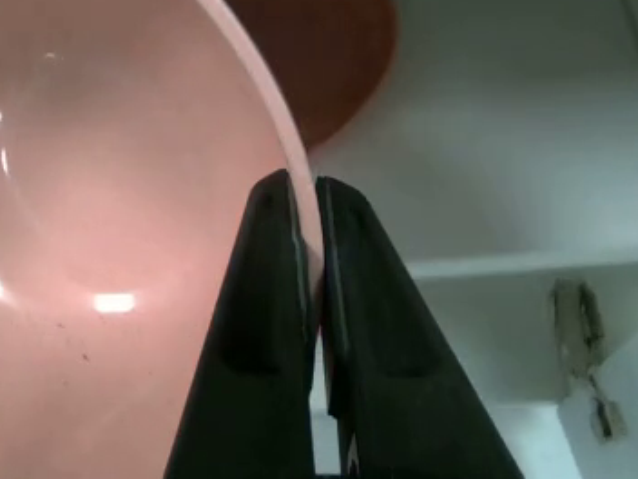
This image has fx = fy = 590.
Estimate how far from the lens point <158, 361> is. 16.8 cm or so.
Does point <31, 349> sit beyond the 8.2 cm mark from the camera? Answer yes or no. yes
Which has the larger distance to the camera, point <109, 238> or point <37, 37>? That would be point <109, 238>.
How big is the depth gap between point <405, 189> and point <120, 82>? 10.1 cm farther.
What depth would a depth sensor at the camera report for point <102, 425>? About 16.3 cm from the camera.
Find the real distance, not the image one, between point <31, 349> and point <120, 82>. 8.5 cm
